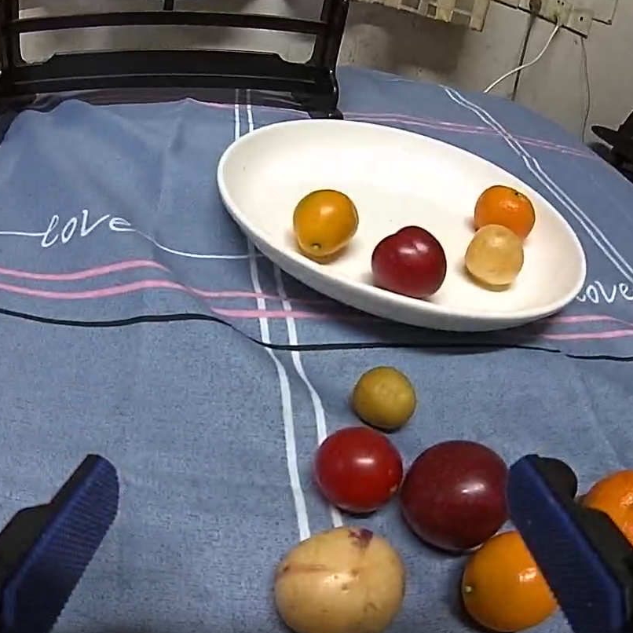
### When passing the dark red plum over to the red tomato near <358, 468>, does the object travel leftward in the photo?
Yes

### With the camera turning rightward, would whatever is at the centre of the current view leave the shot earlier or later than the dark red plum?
Earlier

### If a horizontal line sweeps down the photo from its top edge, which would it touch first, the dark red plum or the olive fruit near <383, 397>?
The olive fruit

